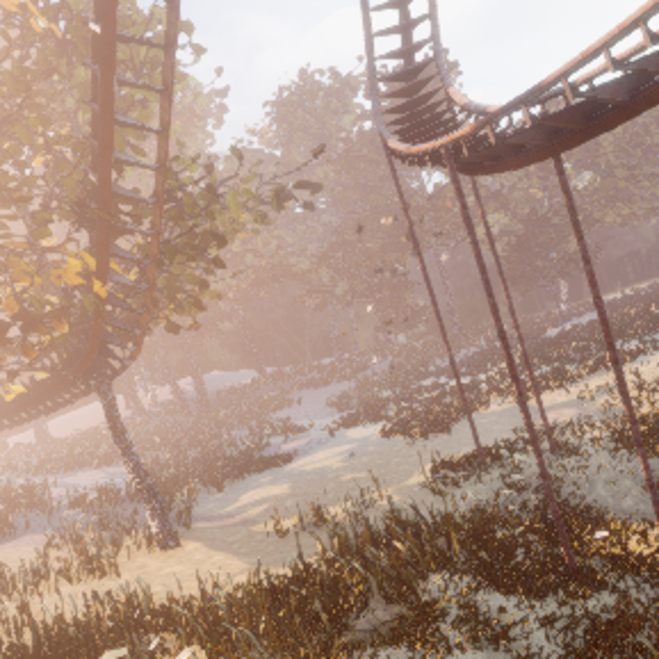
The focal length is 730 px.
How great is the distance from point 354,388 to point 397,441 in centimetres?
2874

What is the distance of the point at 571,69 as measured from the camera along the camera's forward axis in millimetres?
12307

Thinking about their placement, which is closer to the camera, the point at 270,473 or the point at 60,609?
the point at 60,609

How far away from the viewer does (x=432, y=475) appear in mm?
25009

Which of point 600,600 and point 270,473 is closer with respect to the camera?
point 600,600

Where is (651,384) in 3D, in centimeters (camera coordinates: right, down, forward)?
(1232, 242, 3058)

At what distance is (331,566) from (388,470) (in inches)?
452

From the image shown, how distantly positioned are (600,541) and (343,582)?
647 centimetres

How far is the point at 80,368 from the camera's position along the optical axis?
2355 centimetres

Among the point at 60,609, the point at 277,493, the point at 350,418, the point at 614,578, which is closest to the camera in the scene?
the point at 614,578

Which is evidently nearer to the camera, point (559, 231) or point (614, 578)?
point (614, 578)

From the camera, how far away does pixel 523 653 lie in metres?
12.8

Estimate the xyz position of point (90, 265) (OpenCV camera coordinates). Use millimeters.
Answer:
(-6590, -1662, 19554)

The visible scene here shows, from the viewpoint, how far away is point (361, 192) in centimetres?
7886

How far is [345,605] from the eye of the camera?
50.6 ft

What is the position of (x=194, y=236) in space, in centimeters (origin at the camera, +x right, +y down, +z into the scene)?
(-432, -279, 2299)

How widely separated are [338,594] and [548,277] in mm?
48550

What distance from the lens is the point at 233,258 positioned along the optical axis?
7708 cm

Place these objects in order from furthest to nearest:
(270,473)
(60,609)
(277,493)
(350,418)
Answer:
(350,418) → (270,473) → (277,493) → (60,609)

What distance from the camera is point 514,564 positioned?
16.0 metres

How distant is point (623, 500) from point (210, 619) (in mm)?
11401

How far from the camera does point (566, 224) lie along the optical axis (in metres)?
60.6

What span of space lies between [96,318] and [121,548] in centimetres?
919
